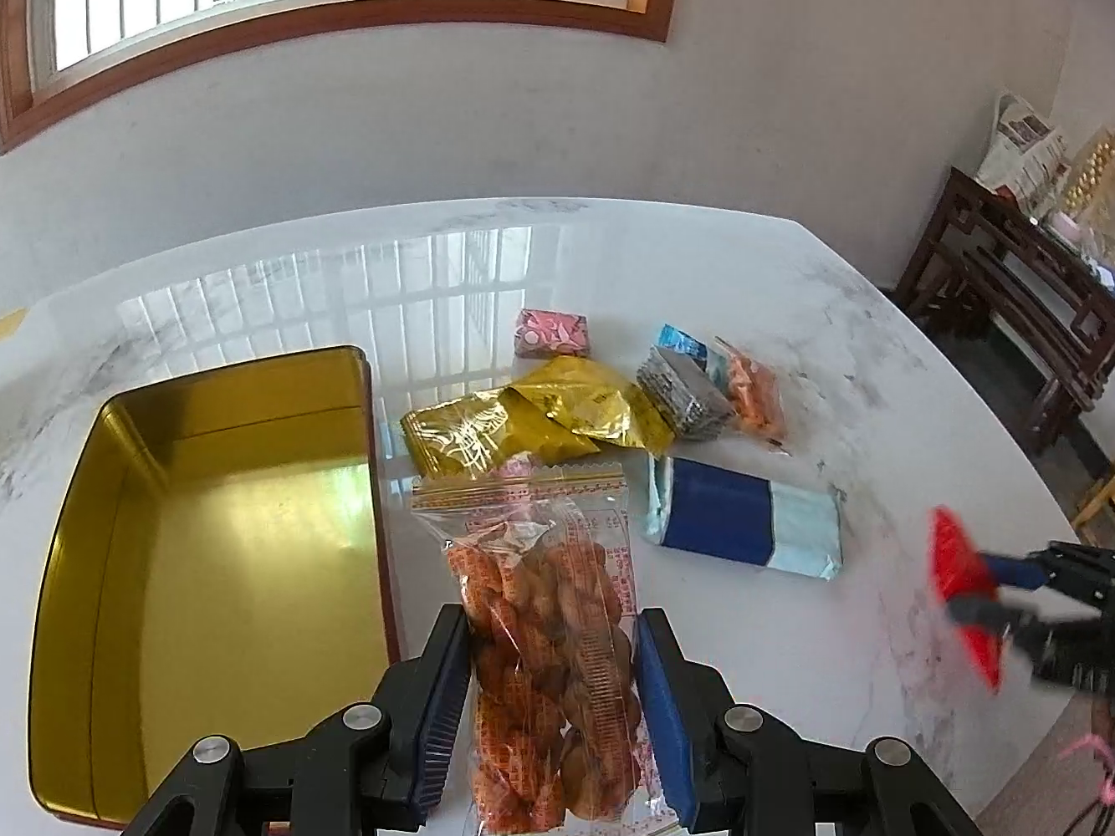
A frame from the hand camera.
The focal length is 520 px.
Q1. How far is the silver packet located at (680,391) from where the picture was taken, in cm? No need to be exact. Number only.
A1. 30

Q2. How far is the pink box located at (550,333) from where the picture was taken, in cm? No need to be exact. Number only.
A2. 34

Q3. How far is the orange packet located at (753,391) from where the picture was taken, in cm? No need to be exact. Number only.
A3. 32

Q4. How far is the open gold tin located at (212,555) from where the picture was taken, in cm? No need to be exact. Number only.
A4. 23

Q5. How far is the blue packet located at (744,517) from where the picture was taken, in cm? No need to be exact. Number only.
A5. 26

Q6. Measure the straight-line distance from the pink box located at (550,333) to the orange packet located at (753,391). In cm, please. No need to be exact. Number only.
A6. 14

